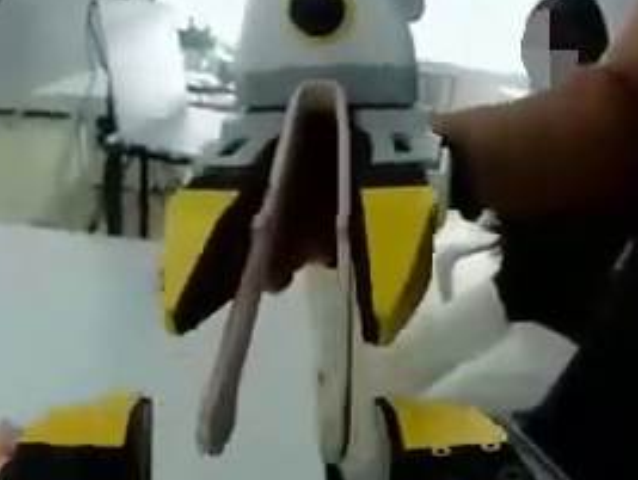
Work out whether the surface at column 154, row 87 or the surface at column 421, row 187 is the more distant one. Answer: the surface at column 154, row 87
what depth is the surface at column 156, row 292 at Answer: 66.0 centimeters
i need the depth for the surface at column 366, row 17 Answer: 19.0 centimeters
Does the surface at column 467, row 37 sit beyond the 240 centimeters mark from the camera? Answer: yes
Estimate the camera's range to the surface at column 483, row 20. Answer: 429.4 centimeters
